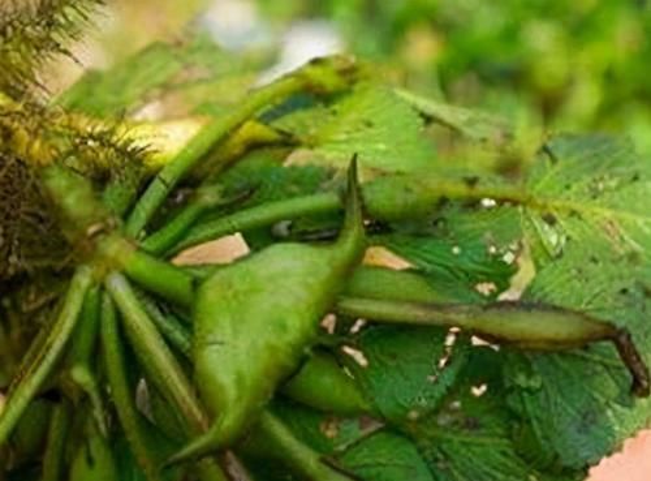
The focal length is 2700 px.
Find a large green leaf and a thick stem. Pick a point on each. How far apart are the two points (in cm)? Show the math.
Large green leaf: at (363, 132), depth ~ 54.1 cm
Thick stem: at (223, 125), depth ~ 51.9 cm
Gap in the image plane ~ 2.7 cm
Depth gap = 54.1 - 51.9 = 2.2 cm
Distance = sqrt(gap in the image plane**2 + depth gap**2) = sqrt(2.7**2 + 2.2**2) = 3.5 cm
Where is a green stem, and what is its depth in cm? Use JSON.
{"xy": [374, 198], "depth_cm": 49.9}
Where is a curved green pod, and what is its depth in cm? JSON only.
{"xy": [264, 325], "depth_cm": 46.7}
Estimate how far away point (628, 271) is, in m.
0.51
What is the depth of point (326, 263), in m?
0.48
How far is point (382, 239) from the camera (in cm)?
50.3
